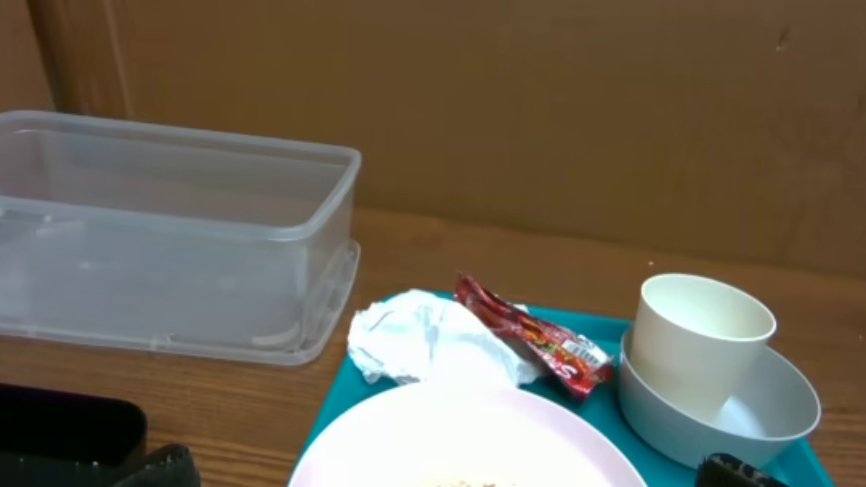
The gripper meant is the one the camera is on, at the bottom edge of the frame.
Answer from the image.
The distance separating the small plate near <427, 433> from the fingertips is 20 centimeters.
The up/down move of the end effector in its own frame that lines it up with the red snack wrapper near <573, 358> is 12 centimeters down.
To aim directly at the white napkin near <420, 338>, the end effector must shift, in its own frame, down.
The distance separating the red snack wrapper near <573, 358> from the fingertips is 27 centimeters.
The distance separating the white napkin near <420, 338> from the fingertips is 27 centimeters.
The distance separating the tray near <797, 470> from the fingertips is 32 centimeters.
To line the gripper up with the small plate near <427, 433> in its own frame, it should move 1 centimeter left and 13 centimeters down.
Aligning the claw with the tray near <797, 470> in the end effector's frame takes 21 centimeters right and 16 centimeters down.
